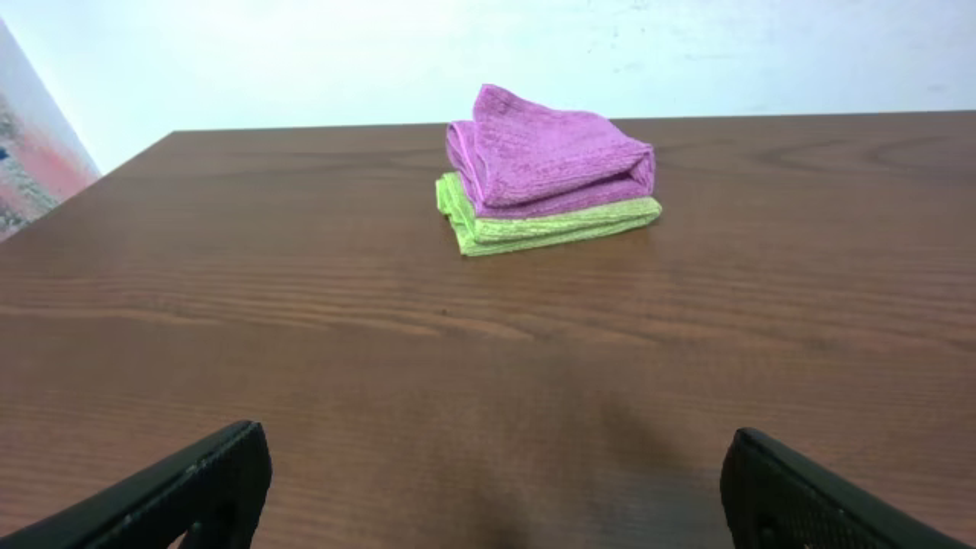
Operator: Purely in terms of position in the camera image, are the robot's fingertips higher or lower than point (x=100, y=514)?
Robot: higher
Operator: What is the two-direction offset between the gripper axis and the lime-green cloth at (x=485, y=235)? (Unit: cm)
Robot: left 0.4, down 6.2
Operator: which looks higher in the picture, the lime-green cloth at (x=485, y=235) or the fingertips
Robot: the lime-green cloth at (x=485, y=235)
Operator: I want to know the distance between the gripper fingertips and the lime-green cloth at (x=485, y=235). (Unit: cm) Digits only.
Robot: 27.8
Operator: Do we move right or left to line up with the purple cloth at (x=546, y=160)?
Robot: right
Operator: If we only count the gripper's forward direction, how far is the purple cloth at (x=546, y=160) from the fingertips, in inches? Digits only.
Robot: 11.6
